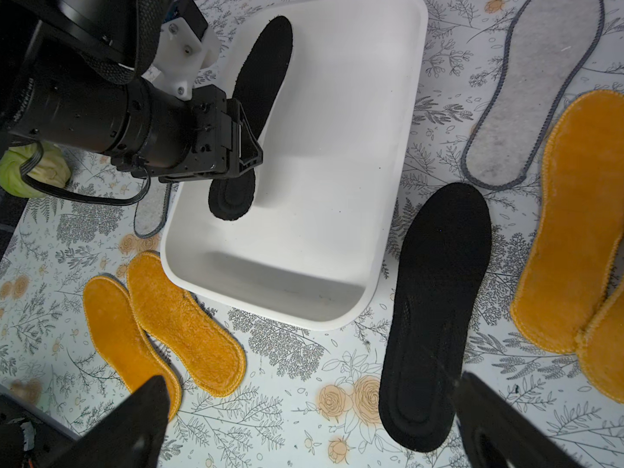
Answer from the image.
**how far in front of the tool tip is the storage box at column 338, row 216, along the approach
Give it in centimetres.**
roughly 24.7 cm

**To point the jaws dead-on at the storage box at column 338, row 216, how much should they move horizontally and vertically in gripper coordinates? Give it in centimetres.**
right: 3.4 cm; down: 5.6 cm

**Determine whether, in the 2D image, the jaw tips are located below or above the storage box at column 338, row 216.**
below

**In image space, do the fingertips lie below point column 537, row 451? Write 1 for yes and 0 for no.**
0

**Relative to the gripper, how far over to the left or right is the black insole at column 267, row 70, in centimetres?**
left: 4.9 cm

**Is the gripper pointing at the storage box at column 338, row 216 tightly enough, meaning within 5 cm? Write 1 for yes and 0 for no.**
0

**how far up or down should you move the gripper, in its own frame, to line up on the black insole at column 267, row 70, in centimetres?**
up: 8.7 cm

